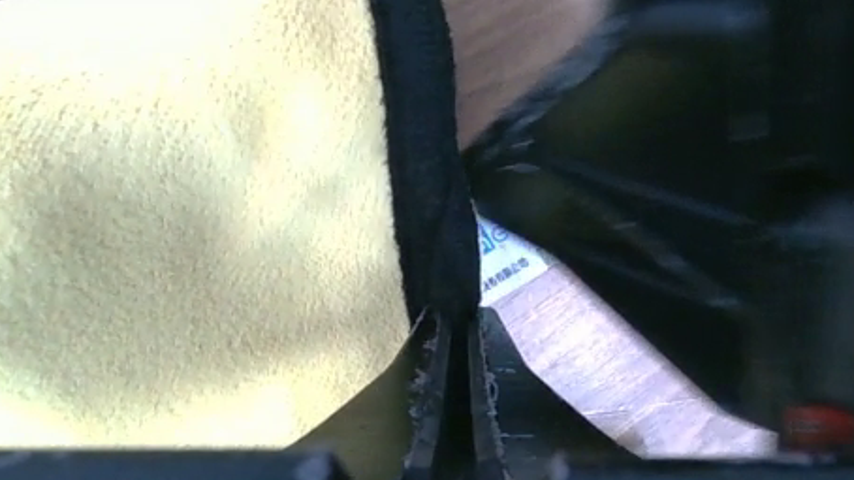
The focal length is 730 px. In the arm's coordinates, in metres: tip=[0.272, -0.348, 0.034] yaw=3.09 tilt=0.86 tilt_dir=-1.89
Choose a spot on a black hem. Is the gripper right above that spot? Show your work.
Black hem: pixel (433, 209)
Spot straight below the gripper: (429, 301)
Gap right in the picture ≈ -0.004 m
Gap up in the picture ≈ 0.023 m
Picture right, in the arm's axes = (cos(yaw), sin(yaw)) = (cos(3.09), sin(3.09)) = (-0.999, 0.052)
Picture up, in the arm's axes = (-sin(yaw), cos(yaw)) = (-0.052, -0.999)
Move = gap right × picture right + gap up × picture up = -0.004 × (-0.999, 0.052) + 0.023 × (-0.052, -0.999) = (0.003, -0.023) m
Target = tip + move = (0.272, -0.348) + (0.003, -0.023) = (0.275, -0.371) m
Distance to move = √(0.003² + (-0.023)²) = 0.023 m
Lined up (within 0.02 m)? 0.023 ≥ 0.02, so no
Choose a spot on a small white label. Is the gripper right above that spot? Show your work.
Small white label: pixel (512, 262)
Spot straight below the gripper: (429, 301)
Gap right in the picture ≈ 0.022 m
Gap up in the picture ≈ 0.009 m
Picture right, in the arm's axes = (cos(yaw), sin(yaw)) = (cos(3.09), sin(3.09)) = (-0.999, 0.052)
Picture up, in the arm's axes = (-sin(yaw), cos(yaw)) = (-0.052, -0.999)
Move = gap right × picture right + gap up × picture up = 0.022 × (-0.999, 0.052) + 0.009 × (-0.052, -0.999) = (-0.022, -0.008) m
Target = tip + move = (0.272, -0.348) + (-0.022, -0.008) = (0.250, -0.356) m
Distance to move = √((-0.022)² + (-0.008)²) = 0.023 m
Lined up (within 0.02 m)? 0.023 ≥ 0.02, so no
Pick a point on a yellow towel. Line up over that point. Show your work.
Yellow towel: pixel (142, 224)
Spot straight below the gripper: (429, 301)
Gap right in the picture ≈ -0.061 m
Gap up in the picture ≈ 0.020 m
Picture right, in the arm's axes = (cos(yaw), sin(yaw)) = (cos(3.09), sin(3.09)) = (-0.999, 0.052)
Picture up, in the arm's axes = (-sin(yaw), cos(yaw)) = (-0.052, -0.999)
Move = gap right × picture right + gap up × picture up = -0.061 × (-0.999, 0.052) + 0.020 × (-0.052, -0.999) = (0.060, -0.023) m
Target = tip + move = (0.272, -0.348) + (0.060, -0.023) = (0.332, -0.371) m
Distance to move = √(0.060² + (-0.023)²) = 0.064 m
Lined up to begin with (within 0.02 m)? 0.064 ≥ 0.02, so no
